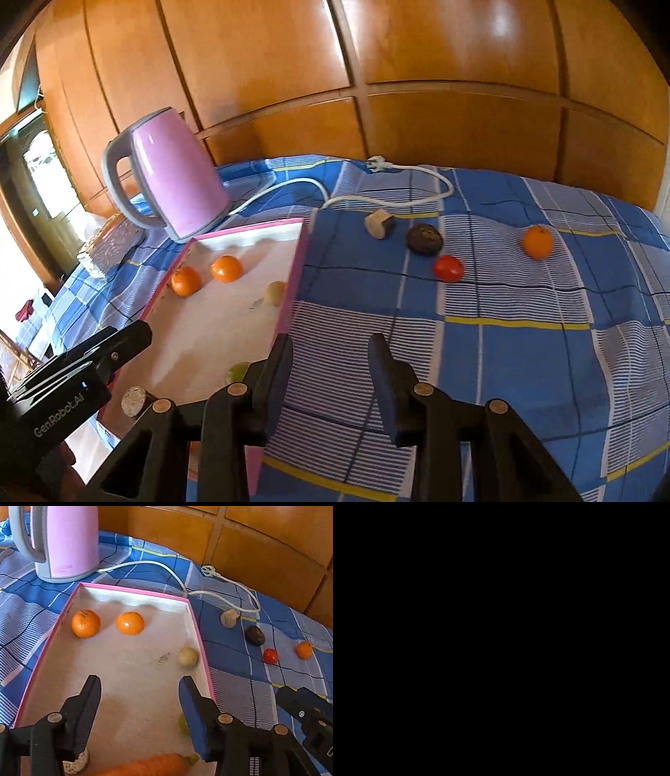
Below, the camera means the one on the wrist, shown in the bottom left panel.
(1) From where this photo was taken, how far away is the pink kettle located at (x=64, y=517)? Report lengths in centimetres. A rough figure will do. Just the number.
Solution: 25
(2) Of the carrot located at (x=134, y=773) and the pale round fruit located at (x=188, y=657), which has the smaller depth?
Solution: carrot
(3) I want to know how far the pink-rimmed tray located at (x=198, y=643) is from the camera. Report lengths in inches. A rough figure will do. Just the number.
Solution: 10
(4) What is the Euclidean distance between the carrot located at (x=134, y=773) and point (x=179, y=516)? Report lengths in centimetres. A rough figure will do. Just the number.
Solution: 51
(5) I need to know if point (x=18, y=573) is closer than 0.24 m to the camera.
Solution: No
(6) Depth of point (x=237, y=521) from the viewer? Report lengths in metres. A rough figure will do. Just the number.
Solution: 0.41
